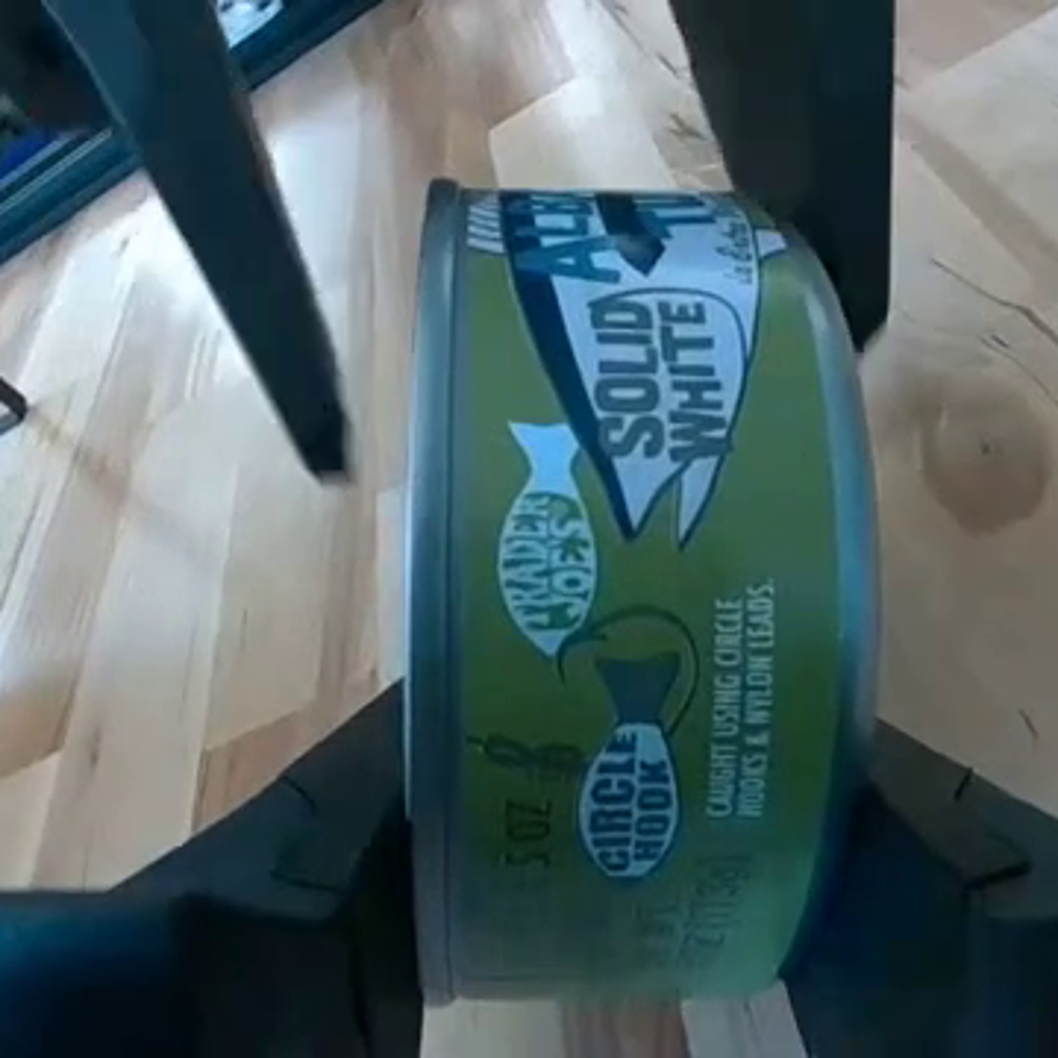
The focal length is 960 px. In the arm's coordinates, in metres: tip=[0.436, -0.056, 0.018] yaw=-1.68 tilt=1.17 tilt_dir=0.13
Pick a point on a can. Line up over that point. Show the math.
Can: at (645, 509)
Spot straight below the gripper: (708, 818)
Error right in the image ≈ 0.022 m (measured in the arm's xy plane; from this camera angle, the point appears left of the landing spot)
Error up in the image ≈ -0.013 m (measured in the arm's xy plane; from this camera angle, the point appears above the landing spot)
Image right, in the arm's axes = (cos(yaw), sin(yaw)) = (cos(-1.68), sin(-1.68)) = (-0.109, -0.994)
Image up, in the arm's axes = (-sin(yaw), cos(yaw)) = (0.994, -0.109)
Move = error right × image right + error up × image up = 0.022 × (-0.109, -0.994) + (-0.013) × (0.994, -0.109) = (-0.015, -0.020) m
Goal = tip + move = (0.436, -0.056) + (-0.015, -0.020) = (0.421, -0.076) m
Distance to move = √((-0.015)² + (-0.020)²) = 0.025 m
Already lined up (within 0.02 m)? 0.025 ≥ 0.02, so no
